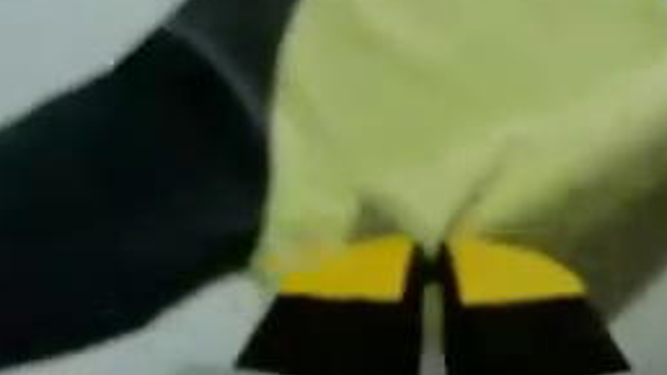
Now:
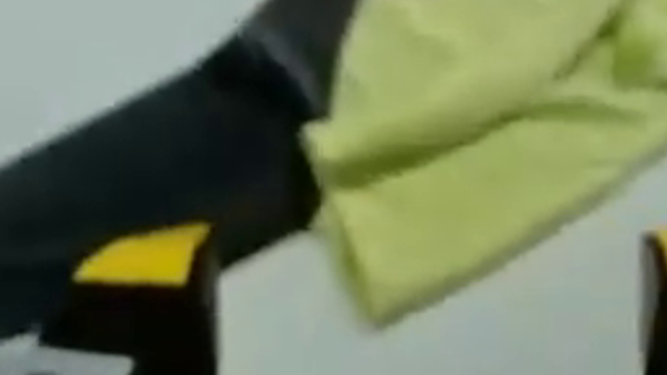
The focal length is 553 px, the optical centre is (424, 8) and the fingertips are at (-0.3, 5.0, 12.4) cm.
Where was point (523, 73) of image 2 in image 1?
[488, 77]
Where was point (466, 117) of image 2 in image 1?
[424, 128]
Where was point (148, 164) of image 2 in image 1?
[62, 179]
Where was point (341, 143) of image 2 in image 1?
[282, 156]
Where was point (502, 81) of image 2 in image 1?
[464, 85]
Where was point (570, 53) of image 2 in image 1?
[539, 54]
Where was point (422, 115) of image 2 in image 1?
[374, 124]
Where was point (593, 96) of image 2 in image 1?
[566, 106]
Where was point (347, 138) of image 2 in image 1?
[289, 150]
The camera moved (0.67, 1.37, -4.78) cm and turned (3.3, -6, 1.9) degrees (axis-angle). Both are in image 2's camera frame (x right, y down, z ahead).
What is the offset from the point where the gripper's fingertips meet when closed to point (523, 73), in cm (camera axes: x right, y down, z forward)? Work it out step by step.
Same point in image 1: (488, 77)
Lens distortion: small
Without the rotation = (488, 77) rotated by (-3.3, 6, -1.9) degrees = (551, 108)
Disparity in y = 108 - 73 = 35 px
Pixels from centre = 108 - 8 = 100 px
Depth = (focal length * move down - pixels from centre * move ahead) / disparity = (553 * 1.37 - 100 * (-4.78)) / 35 = (757.61 - (-478)) / 35 = 1235.61 / 35 = 35.3 cm
Right of the camera = (x - centre x) * depth / focal length = (523 - 424) * 35.3 / 553 = 6.3 cm
Down from the camera = (y - centre y) * depth / focal length = (73 - 8) * 35.3 / 553 = 4.1 cm
Offset = (right, down, depth) - fingertips = (6.3, 4.1, 35.3) - (-0.3, 5.0, 12.4) = (6.6, -0.9, 22.9) cm
Between the fingers? no
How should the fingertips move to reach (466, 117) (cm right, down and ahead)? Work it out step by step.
Same point in image 1: (424, 128)
Lens distortion: small
Without the rotation = (424, 128) rotated by (-3.3, 6, -1.9) degrees = (487, 162)
Disparity in y = 162 - 117 = 45 px
Pixels from centre = 162 - 8 = 154 px
Depth = (focal length * move down - pixels from centre * move ahead) / disparity = (553 * 1.37 - 154 * (-4.78)) / 45 = (757.61 - (-736.12)) / 45 = 1493.73 / 45 = 33.2 cm
Right of the camera = (x - centre x) * depth / focal length = (466 - 424) * 33.2 / 553 = 2.5 cm
Down from the camera = (y - centre y) * depth / focal length = (117 - 8) * 33.2 / 553 = 6.5 cm
Offset = (right, down, depth) - fingertips = (2.5, 6.5, 33.2) - (-0.3, 5.0, 12.4) = (2.8, 1.5, 20.8) cm
Between the fingers? no
